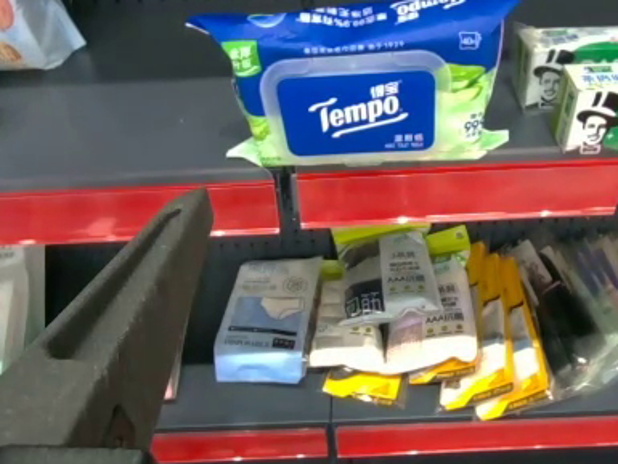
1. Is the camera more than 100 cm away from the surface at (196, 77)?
no
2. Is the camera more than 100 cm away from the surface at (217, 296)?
no
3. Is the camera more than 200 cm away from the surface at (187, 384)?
no
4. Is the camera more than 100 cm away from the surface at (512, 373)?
no
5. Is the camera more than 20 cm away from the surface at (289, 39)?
yes
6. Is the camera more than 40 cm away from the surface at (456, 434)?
yes
